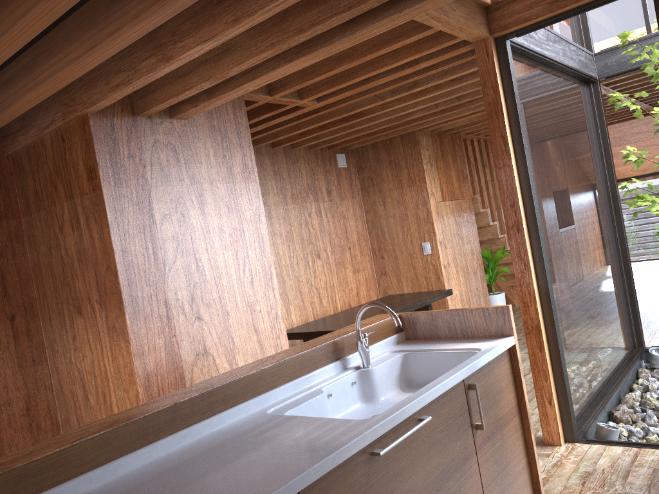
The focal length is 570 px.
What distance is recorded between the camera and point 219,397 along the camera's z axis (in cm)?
188

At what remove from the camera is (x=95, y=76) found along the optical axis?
7.98 ft

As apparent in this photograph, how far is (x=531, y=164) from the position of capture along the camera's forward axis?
3.40 metres

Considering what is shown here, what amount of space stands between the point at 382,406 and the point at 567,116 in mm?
2843

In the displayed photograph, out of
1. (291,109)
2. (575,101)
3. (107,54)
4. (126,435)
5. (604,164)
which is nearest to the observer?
(126,435)

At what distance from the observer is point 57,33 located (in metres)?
2.05

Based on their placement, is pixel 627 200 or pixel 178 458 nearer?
pixel 178 458

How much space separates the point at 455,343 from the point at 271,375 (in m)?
0.86

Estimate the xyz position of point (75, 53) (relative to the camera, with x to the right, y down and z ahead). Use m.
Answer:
(-0.92, -0.69, 1.99)

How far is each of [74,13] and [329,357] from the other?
158 centimetres

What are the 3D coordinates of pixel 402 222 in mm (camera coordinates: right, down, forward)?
(672, -289, 6022)

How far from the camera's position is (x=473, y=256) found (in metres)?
6.40

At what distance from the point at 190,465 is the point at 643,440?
9.10ft

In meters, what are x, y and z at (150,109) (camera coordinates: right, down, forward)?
(-0.88, -0.66, 2.68)

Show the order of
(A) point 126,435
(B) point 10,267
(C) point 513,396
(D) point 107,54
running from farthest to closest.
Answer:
(B) point 10,267 → (C) point 513,396 → (D) point 107,54 → (A) point 126,435

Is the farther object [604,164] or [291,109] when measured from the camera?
[604,164]

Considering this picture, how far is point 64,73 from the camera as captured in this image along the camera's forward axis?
206 cm

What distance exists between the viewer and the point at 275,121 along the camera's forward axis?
13.8 ft

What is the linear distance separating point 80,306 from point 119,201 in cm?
60

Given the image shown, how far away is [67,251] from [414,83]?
2.52 meters

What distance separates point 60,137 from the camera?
8.94 feet

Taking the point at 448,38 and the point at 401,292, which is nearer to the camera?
the point at 448,38

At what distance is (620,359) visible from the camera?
440cm
